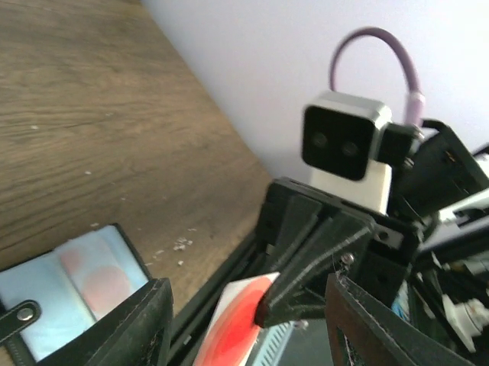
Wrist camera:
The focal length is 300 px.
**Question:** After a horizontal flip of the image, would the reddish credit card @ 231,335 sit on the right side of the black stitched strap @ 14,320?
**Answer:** No.

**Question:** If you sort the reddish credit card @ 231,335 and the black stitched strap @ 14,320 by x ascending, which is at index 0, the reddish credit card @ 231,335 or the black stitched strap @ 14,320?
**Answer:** The black stitched strap.

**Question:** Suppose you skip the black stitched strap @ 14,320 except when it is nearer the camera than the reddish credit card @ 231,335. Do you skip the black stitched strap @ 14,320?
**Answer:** Yes.

